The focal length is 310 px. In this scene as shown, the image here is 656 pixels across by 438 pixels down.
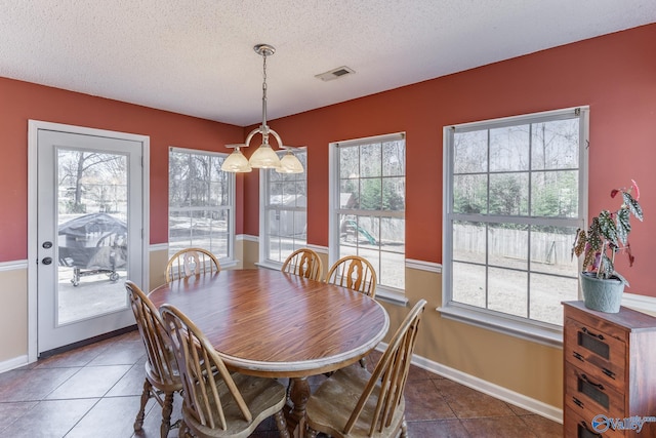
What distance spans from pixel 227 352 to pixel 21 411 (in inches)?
73.7

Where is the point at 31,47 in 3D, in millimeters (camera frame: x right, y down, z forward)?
(-2007, -1158, 2064)

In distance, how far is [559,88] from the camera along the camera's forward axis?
203cm

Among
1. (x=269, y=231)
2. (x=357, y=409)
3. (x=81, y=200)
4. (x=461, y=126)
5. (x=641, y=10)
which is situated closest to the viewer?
(x=357, y=409)

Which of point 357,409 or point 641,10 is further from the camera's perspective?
point 641,10

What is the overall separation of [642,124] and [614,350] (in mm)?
1293

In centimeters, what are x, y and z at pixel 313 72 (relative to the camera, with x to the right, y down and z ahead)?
(-12, -118, 246)

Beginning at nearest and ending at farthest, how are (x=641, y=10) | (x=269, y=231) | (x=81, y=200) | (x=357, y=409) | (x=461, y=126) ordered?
(x=357, y=409)
(x=641, y=10)
(x=461, y=126)
(x=81, y=200)
(x=269, y=231)

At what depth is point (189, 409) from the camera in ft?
4.57

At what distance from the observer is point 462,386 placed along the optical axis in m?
2.40

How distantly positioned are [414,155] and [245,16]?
1.67 metres

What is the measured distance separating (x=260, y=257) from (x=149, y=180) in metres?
1.62

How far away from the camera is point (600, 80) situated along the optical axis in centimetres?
189

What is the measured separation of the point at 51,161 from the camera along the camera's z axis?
2.78 m

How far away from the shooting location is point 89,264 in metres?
3.06

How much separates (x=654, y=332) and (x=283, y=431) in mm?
1811

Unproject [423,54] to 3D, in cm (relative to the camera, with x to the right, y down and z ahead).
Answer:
(68, -116, 216)

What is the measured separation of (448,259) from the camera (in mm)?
2543

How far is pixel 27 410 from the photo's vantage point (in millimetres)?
2053

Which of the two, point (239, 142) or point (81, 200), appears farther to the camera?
point (239, 142)

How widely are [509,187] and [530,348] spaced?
1.15m

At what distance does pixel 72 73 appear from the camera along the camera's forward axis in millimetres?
2477
